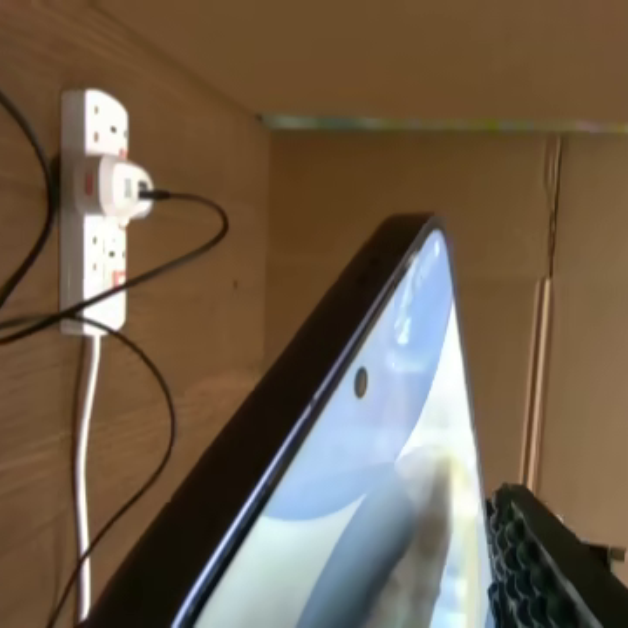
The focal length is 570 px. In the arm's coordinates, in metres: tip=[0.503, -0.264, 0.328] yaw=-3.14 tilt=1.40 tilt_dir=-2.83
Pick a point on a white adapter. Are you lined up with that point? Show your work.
White adapter: at (116, 178)
Going straight down, the gripper lands: left of the image
Gap right in the image ≈ 0.332 m
Gap up in the image ≈ 0.086 m
Image right, in the arm's axes = (cos(yaw), sin(yaw)) = (cos(-3.14), sin(-3.14)) = (-1.000, -0.002)
Image up, in the arm's axes = (-sin(yaw), cos(yaw)) = (0.002, -1.000)
Move = gap right × image right + gap up × image up = 0.332 × (-1.000, -0.002) + 0.086 × (0.002, -1.000) = (-0.332, -0.087) m
Target = tip + move = (0.503, -0.264) + (-0.332, -0.087) = (0.171, -0.351) m
Distance to move = √((-0.332)² + (-0.087)²) = 0.343 m
Lined up (within 0.02 m)? 0.343 ≥ 0.02, so no
